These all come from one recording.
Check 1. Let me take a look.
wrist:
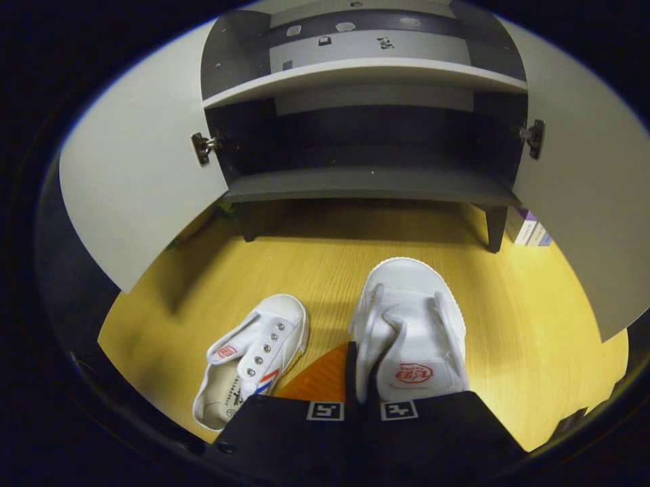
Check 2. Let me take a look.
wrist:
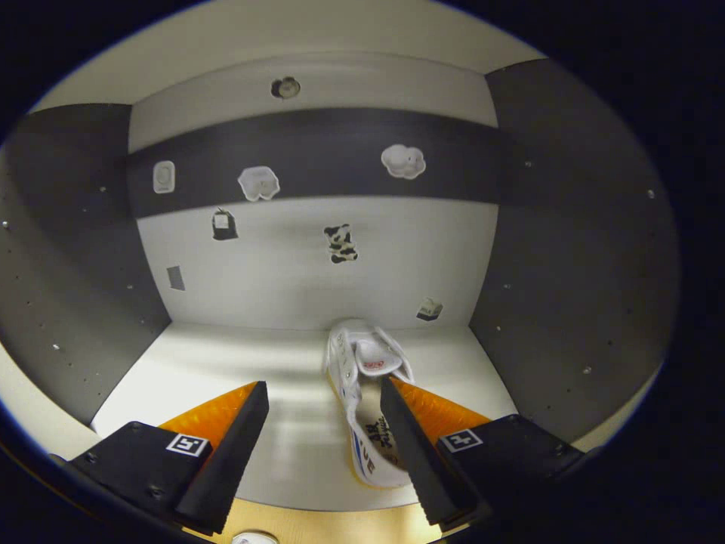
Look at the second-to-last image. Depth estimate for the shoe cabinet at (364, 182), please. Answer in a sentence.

I'd say 27.9 cm.

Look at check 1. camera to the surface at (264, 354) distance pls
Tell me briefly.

Estimated at 17.4 cm.

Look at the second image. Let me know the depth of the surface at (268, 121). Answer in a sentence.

The camera is 19.9 cm from the surface at (268, 121).

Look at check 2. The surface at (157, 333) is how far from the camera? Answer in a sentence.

I'd say 26.7 cm.

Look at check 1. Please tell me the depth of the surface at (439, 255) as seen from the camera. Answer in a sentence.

The depth is 31.4 cm.

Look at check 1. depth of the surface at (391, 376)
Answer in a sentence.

The camera is 8.4 cm from the surface at (391, 376).

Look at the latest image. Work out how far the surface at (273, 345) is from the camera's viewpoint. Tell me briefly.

About 29.6 cm from the camera.

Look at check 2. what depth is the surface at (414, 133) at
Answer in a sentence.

I'd estimate 22.2 cm.

